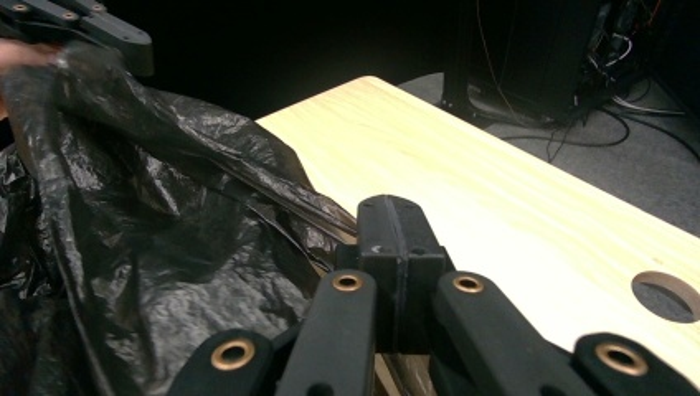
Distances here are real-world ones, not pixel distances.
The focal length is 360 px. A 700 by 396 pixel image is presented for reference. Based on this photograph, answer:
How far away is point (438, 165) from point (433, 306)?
1.339ft

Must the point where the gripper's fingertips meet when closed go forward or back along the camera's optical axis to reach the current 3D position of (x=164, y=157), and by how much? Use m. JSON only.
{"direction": "forward", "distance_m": 0.103}

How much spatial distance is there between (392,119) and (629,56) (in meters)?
1.642

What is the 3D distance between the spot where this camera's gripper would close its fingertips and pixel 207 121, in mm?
168

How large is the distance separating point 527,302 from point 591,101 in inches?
62.60

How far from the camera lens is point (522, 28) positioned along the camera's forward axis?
55.90 inches

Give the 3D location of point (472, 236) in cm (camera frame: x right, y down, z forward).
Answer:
(12.9, 4.1, 37.6)

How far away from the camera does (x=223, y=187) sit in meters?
0.210

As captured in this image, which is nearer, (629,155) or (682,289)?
(682,289)

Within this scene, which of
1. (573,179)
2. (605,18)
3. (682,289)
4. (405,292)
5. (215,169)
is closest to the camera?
(405,292)

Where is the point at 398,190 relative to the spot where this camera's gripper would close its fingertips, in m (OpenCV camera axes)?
(0.051, -0.015, 0.329)

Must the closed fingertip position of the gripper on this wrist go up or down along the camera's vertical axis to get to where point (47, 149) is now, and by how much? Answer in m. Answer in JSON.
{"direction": "up", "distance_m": 0.034}

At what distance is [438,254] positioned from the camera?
80 millimetres

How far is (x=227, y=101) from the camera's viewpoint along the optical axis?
3.894 ft

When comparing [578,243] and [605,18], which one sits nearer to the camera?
[578,243]

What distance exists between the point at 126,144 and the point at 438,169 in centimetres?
35.0

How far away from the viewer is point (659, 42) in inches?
65.18

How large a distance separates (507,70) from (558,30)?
0.242 meters

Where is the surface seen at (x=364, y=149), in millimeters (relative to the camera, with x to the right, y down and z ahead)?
(21, -69, 514)

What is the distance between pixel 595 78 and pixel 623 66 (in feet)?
0.652

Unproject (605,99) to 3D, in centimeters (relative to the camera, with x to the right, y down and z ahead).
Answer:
(114.6, -44.0, 159.6)

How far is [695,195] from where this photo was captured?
49.32 inches

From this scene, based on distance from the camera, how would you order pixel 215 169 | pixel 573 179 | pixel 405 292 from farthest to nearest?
1. pixel 573 179
2. pixel 215 169
3. pixel 405 292

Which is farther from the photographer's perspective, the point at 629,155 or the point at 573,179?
the point at 629,155

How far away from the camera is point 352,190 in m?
0.451

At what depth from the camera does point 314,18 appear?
1.205 m

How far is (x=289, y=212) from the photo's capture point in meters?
0.194
